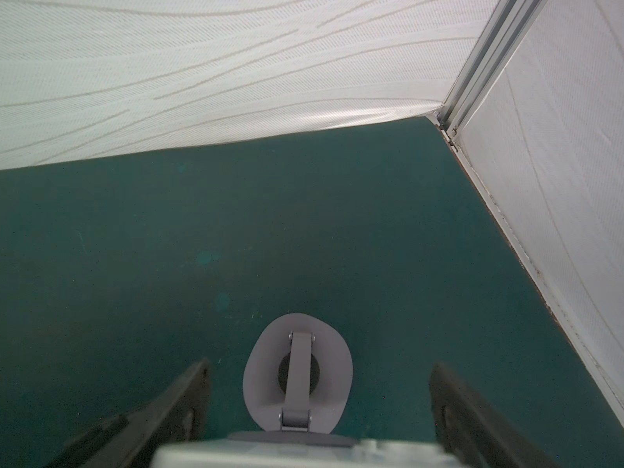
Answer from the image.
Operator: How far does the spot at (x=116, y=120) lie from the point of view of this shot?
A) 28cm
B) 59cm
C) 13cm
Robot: A
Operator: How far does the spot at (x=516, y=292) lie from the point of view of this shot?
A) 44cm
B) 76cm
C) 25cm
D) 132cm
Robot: C
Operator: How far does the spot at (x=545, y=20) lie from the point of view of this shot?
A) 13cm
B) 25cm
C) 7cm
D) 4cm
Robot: B
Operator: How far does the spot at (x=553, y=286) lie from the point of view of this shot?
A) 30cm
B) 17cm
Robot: A
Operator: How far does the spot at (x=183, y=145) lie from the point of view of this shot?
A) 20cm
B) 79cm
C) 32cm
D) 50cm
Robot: C
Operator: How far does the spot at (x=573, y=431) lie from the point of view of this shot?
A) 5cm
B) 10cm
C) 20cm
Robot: C
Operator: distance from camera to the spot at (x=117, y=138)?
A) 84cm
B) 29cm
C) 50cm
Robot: B
